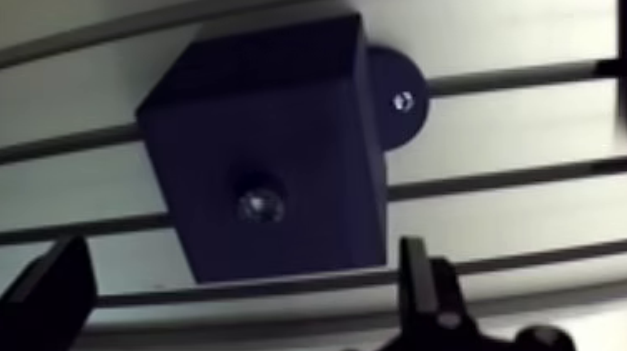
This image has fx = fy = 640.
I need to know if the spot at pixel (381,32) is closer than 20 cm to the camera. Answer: No.
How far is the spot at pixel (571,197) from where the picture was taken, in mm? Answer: 289 mm.
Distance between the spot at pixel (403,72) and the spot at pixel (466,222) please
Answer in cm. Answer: 8.7 cm.
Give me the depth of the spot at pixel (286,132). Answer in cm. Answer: 20.7 cm.
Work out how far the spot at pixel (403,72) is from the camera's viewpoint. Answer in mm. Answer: 257 mm.
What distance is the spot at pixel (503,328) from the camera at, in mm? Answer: 322 mm.
